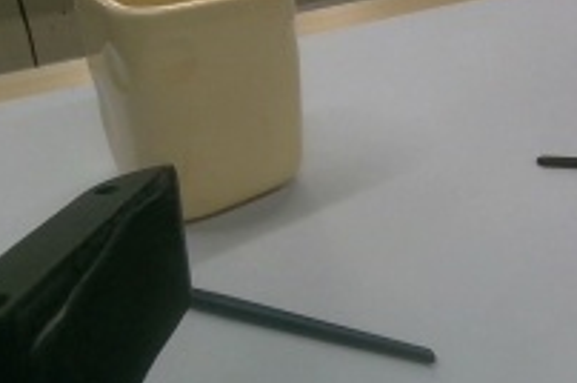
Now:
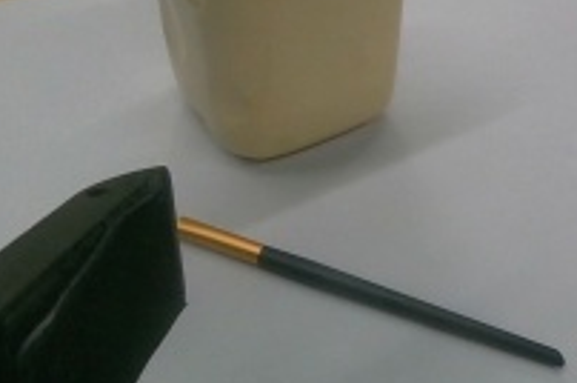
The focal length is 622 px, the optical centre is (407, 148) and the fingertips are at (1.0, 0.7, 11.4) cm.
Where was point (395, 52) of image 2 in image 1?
[299, 124]
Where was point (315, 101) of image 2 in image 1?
[231, 166]
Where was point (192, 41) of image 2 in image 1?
[122, 122]
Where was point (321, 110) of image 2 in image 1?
[237, 174]
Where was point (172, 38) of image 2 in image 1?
[109, 127]
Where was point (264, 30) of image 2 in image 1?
[180, 107]
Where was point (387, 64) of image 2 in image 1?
[292, 134]
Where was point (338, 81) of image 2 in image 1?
[250, 149]
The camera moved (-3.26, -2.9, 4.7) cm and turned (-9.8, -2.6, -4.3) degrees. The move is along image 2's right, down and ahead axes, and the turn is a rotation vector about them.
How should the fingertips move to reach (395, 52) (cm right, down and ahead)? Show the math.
Match in image 1: (299, 124)
Lens distortion: small
Corrected for the turn = (299, 124) rotated by (9.8, 2.6, 4.3) degrees = (332, 9)
Disparity in x = 332 - 395 = -63 px
Pixels from centre = 332 - 407 = -75 px
Depth = (focal length · move right - pixels from centre · move ahead) / disparity = (622 · (-3.26) - (-75) · 4.7) / (-63) = (-2027.72 - (-352.5)) / (-63) = -1675.22 / (-63) = 26.6 cm
Right of the camera = (x - centre x) · depth / focal length = (395 - 407) · 26.6 / 622 = -0.5 cm
Down from the camera = (y - centre y) · depth / focal length = (52 - 148) · 26.6 / 622 = -4.1 cm
From the fingertips = (right, down, depth) - fingertips = (-0.5, -4.1, 26.6) - (1.0, 0.7, 11.4) = (-1.5, -4.8, 15.2) cm
Would the fingertips close on that exact spot? no
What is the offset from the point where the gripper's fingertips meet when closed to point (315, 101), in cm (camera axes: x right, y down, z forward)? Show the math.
Match in image 1: (231, 166)
Lens distortion: small
Corrected for the turn = (231, 166) rotated by (9.8, 2.6, 4.3) degrees = (262, 47)
Disparity in y = 47 - 101 = -54 px
Pixels from centre = 47 - 148 = -101 px
Depth = (focal length · move down - pixels from centre · move ahead) / disparity = (622 · (-2.9) - (-101) · 4.7) / (-54) = (-1803.8 - (-474.7)) / (-54) = -1329.1 / (-54) = 24.6 cm
Right of the camera = (x - centre x) · depth / focal length = (315 - 407) · 24.6 / 622 = -3.6 cm
Down from the camera = (y - centre y) · depth / focal length = (101 - 148) · 24.6 / 622 = -1.9 cm
From the fingertips = (right, down, depth) - fingertips = (-3.6, -1.9, 24.6) - (1.0, 0.7, 11.4) = (-4.6, -2.6, 13.2) cm
Would the fingertips close on that exact spot? no
